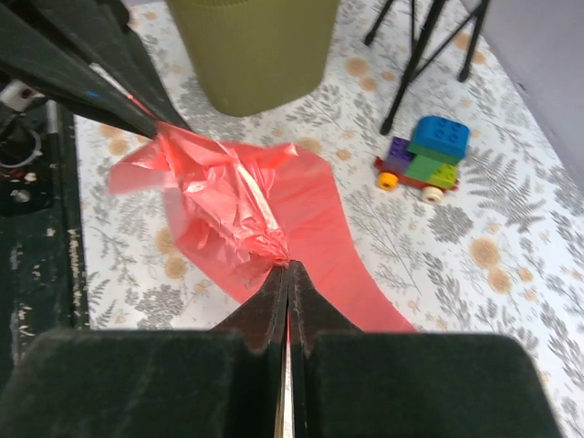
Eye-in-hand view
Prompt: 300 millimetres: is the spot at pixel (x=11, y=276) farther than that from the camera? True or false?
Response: true

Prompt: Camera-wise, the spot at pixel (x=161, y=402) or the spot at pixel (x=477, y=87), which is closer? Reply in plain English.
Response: The spot at pixel (x=161, y=402) is the nearer one.

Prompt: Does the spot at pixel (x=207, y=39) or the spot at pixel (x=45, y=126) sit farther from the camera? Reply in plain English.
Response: The spot at pixel (x=45, y=126), I'd say.

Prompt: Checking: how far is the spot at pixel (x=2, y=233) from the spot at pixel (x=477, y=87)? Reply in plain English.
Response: About 751 millimetres.

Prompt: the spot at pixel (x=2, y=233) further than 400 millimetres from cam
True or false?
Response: true

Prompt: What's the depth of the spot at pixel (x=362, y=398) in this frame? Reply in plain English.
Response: The camera is 30 millimetres from the spot at pixel (x=362, y=398).

